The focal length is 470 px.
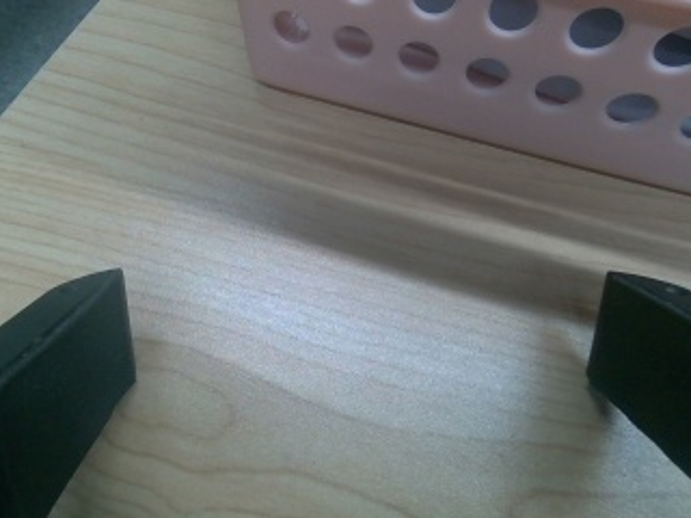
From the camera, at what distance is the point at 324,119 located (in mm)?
181

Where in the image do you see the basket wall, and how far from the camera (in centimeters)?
(551, 87), 15.9 centimeters

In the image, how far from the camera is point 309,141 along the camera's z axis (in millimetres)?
175

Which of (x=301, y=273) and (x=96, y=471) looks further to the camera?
(x=301, y=273)

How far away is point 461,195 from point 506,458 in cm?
8.6

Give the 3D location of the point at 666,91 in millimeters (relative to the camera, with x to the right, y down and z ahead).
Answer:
(96, -51, 146)

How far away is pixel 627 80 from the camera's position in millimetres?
147

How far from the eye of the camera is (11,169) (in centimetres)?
16.2

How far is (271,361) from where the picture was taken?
138mm

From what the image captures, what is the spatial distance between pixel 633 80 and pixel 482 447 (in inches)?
4.64

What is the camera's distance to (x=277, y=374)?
0.447ft

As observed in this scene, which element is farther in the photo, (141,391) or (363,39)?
(363,39)

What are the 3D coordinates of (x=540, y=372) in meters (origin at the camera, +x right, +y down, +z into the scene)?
(0.057, 0.034, 0.142)

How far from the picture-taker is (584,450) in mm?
133

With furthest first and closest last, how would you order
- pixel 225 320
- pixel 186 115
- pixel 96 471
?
pixel 186 115 → pixel 225 320 → pixel 96 471

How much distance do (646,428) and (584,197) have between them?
0.332ft

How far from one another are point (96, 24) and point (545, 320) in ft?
0.707

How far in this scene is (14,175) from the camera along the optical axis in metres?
0.161
